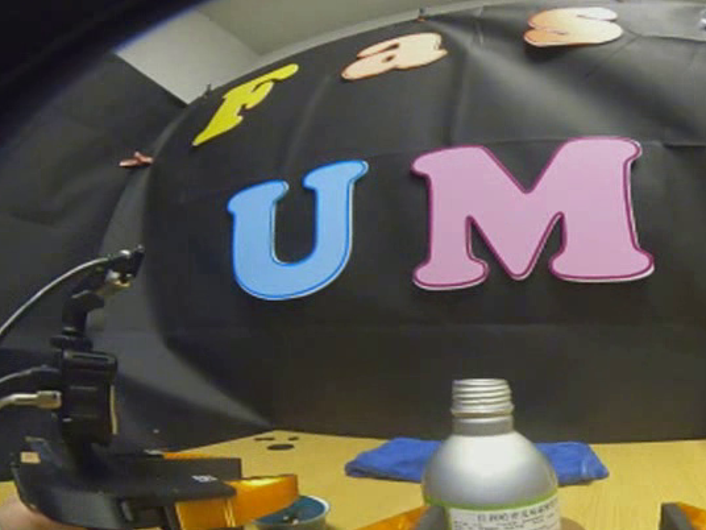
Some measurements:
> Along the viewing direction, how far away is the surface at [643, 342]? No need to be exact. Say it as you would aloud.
five hundred ten millimetres
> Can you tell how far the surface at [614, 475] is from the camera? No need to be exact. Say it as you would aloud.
three hundred seventy-one millimetres
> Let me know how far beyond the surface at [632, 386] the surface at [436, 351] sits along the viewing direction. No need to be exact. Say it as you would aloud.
one hundred seventy-three millimetres
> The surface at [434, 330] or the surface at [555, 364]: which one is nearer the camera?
the surface at [555, 364]
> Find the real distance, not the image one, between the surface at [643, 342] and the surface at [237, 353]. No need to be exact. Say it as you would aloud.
seven hundred sixty-six millimetres
